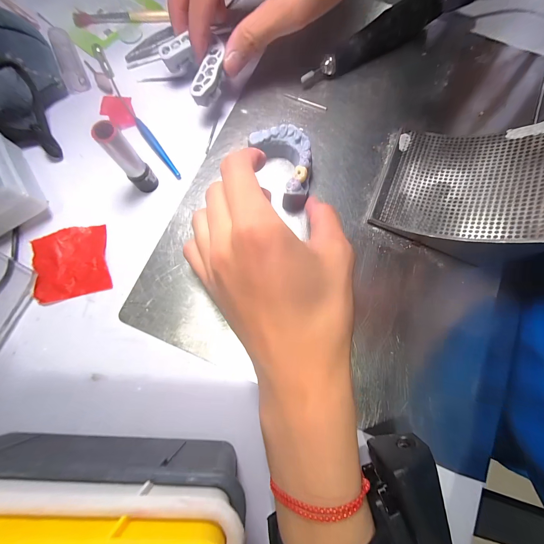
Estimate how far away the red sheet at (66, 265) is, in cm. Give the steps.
Opposite edges: (32, 266), (107, 266)
True size across the line of sight: about 5.9 cm
Size in the image = 107 - 32 = 75 px
Focal length: about 250 px
Depth = focal length * true size / size in the image = 250 * 5.9 / 75 = 19.7 cm
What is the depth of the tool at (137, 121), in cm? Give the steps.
Opposite edges: (93, 44), (177, 179)
True size across the line of sight: about 14.5 cm
Size in the image = sqrt((177 - 93)^2 + (179 - 44)^2) = 159 px
Depth = focal length * true size / size in the image = 250 * 14.5 / 159 = 22.8 cm
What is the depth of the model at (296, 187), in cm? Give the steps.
Opposite edges: (256, 131), (301, 210)
True size across the line of sight: about 7.5 cm
Size in the image = sqrt((301 - 256)^2 + (210 - 131)^2) = 91 px
Depth = focal length * true size / size in the image = 250 * 7.5 / 91 = 20.6 cm
